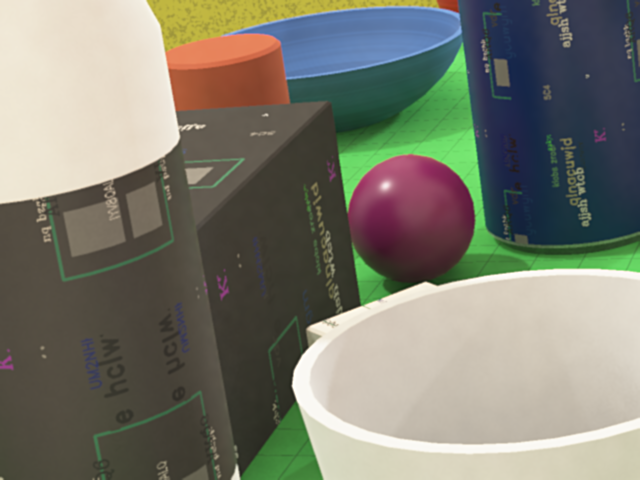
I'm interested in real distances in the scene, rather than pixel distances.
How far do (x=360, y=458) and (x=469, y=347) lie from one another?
6.8 centimetres

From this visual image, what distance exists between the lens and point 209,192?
0.49 m

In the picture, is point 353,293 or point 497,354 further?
point 353,293

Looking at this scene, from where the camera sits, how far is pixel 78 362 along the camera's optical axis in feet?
1.19

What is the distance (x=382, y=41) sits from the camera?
87.6cm

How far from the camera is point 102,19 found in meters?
0.35

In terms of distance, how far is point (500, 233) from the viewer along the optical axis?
0.63 m

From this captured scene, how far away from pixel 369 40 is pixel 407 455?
1.948 feet

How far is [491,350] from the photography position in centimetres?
37.1

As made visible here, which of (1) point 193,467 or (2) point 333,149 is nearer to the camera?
(1) point 193,467

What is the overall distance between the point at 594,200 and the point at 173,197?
0.863 ft

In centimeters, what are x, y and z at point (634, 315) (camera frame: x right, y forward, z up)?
(6.2, 36.0, -1.5)

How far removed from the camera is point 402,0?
4.12 m

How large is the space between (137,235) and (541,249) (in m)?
0.28

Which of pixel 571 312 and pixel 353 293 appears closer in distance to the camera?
pixel 571 312

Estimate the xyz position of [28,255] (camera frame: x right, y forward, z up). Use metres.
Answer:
(-0.057, 0.356, -0.003)

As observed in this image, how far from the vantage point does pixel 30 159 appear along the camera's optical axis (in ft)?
1.15
